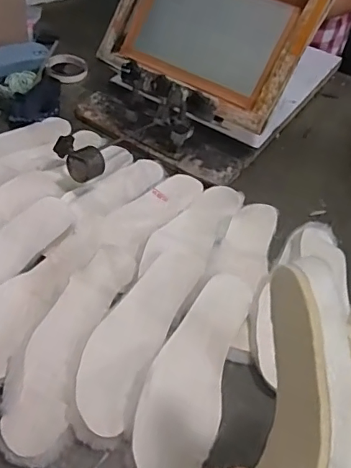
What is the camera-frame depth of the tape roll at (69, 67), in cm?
107.2
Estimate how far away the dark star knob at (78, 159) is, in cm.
74.3
